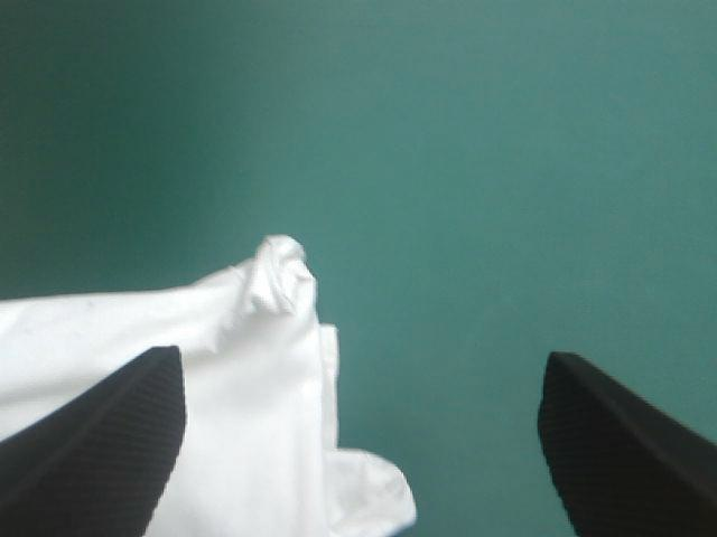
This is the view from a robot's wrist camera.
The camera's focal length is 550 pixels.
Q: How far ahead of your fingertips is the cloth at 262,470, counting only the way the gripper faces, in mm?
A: approximately 100 mm
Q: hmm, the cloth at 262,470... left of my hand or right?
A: left
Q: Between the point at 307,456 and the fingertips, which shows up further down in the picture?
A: the point at 307,456
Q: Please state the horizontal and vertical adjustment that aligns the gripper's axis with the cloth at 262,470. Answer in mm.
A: left 45 mm, down 116 mm
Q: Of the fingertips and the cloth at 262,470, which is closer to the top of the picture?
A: the fingertips
